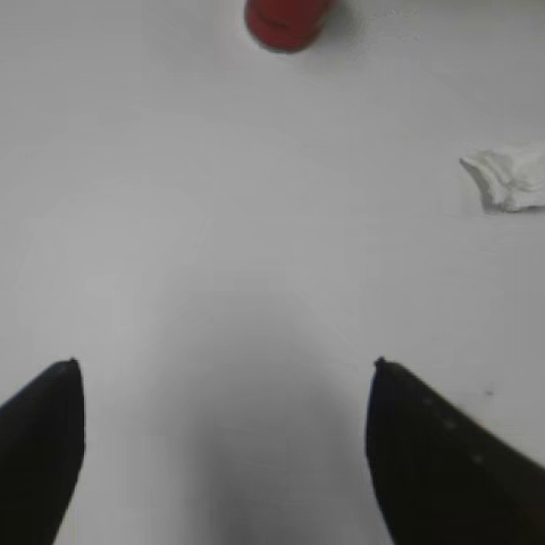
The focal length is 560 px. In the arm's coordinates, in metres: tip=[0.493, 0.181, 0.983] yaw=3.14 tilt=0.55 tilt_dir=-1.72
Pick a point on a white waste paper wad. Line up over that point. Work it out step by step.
White waste paper wad: pixel (517, 175)
Going straight down, the gripper lands at: (189, 378)
Gap right in the picture: about 0.204 m
Gap up in the picture: about 0.127 m
Picture right, in the arm's axes = (cos(yaw), sin(yaw)) = (cos(3.14), sin(3.14)) = (-1.000, 0.002)
Picture up, in the arm's axes = (-sin(yaw), cos(yaw)) = (-0.002, -1.000)
Move = gap right * picture right + gap up * picture up = 0.204 * (-1.000, 0.002) + 0.127 * (-0.002, -1.000) = (-0.204, -0.127) m
New position = tip + move = (0.493, 0.181) + (-0.204, -0.127) = (0.289, 0.054) m
Length of the move = sqrt((-0.204)^2 + (-0.127)^2) = 0.240 m
Lined up already (within 0.02 m)? 0.240 >= 0.02, so no
